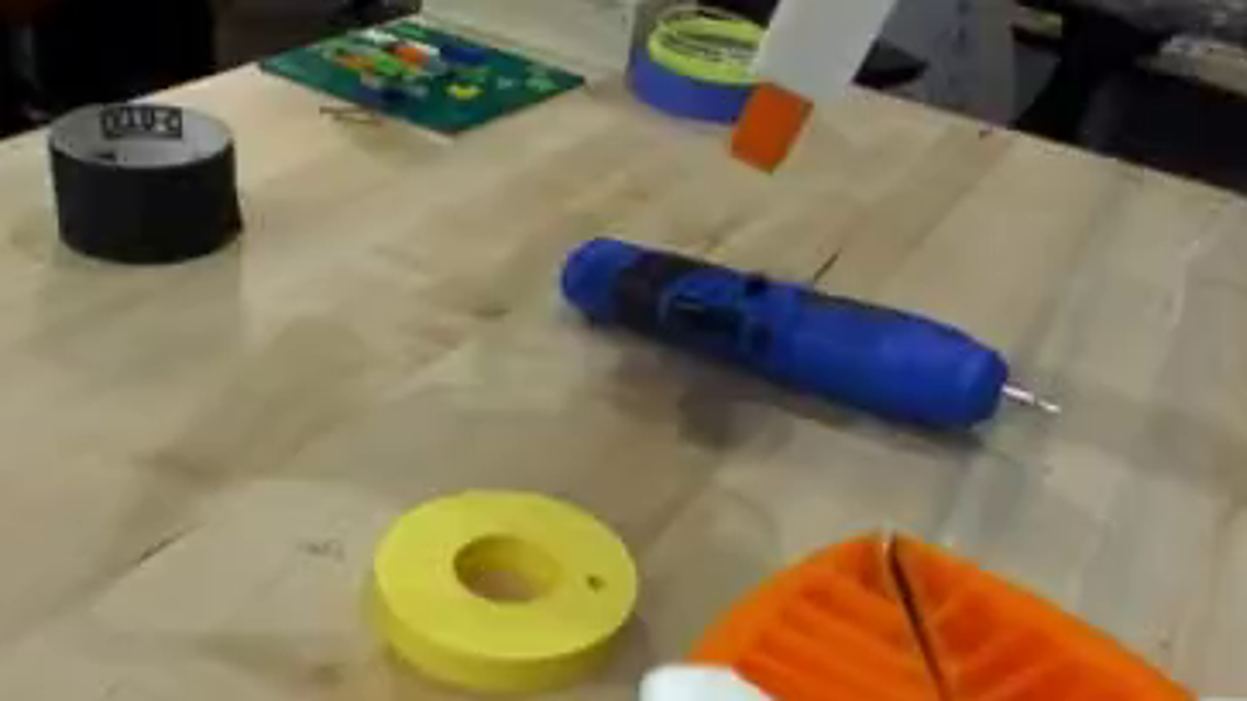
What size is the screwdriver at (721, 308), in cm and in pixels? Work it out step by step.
True size ≈ 21.0 cm
Edge pixels: (567, 259), (1008, 401)
Size in the image = √((1008 − 567)² + (401 − 259)²) = 463 px
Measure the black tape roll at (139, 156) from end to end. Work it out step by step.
True size ≈ 8.1 cm
Edge pixels: (57, 191), (235, 176)
Size in the image = √((235 − 57)² + (191 − 176)²) = 179 px
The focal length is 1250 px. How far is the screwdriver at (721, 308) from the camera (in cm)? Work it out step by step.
Depth = focal length × true size / size in the image = 1250 × 21.0 / 463 = 56.7 cm
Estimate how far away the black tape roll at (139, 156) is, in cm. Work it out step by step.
Depth = focal length × true size / size in the image = 1250 × 8.1 / 179 = 56.6 cm
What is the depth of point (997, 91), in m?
1.717
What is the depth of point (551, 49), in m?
0.942
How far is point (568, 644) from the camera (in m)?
0.398
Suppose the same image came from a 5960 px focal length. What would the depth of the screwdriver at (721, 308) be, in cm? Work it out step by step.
Depth = focal length × true size / size in the image = 5960 × 21.0 / 463 = 270.3 cm
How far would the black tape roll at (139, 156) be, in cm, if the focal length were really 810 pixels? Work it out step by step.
Depth = focal length × true size / size in the image = 810 × 8.1 / 179 = 36.7 cm
